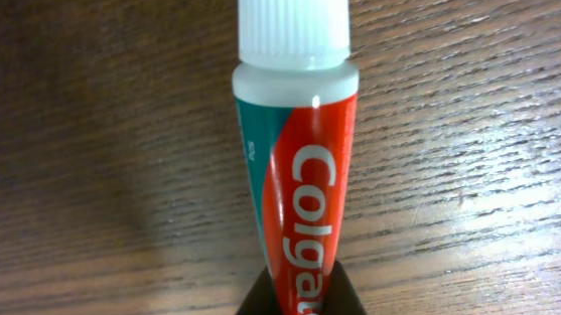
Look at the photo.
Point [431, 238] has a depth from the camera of 88mm.
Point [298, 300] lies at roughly 71mm from the camera.
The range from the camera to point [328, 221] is 66mm.
